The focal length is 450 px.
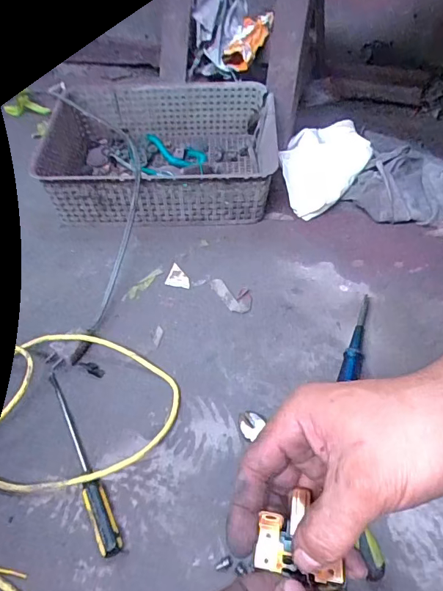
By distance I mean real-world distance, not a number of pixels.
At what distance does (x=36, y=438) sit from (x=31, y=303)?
193 mm

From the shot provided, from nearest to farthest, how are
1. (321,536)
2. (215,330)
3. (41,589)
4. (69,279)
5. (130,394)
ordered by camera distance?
1. (321,536)
2. (41,589)
3. (130,394)
4. (215,330)
5. (69,279)

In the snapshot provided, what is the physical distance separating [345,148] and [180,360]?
1.542ft

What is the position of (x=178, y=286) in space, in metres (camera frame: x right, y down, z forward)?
(-0.058, -0.012, 0.604)

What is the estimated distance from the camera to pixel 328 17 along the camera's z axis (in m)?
0.75

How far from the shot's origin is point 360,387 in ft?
0.74

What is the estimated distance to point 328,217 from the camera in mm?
682

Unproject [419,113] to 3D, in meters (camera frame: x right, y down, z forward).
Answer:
(0.383, -0.353, 0.870)

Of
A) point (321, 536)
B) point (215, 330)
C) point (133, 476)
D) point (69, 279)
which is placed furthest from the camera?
point (69, 279)

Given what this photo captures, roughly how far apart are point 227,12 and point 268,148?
0.24 m

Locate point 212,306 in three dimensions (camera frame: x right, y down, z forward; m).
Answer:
(-0.012, 0.015, 0.583)

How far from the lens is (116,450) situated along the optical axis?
0.46 metres

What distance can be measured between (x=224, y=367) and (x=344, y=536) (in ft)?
1.09

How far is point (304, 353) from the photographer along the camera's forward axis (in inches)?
21.04

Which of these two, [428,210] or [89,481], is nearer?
[89,481]

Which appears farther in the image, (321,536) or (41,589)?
(41,589)

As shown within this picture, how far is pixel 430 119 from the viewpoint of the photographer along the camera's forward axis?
0.86m

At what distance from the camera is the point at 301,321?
0.56m

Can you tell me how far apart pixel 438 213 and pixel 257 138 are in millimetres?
311

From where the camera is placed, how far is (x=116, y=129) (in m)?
0.80

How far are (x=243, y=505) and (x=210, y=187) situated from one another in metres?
0.47

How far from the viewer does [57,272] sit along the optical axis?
638 millimetres

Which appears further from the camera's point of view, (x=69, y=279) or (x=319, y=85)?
(x=319, y=85)
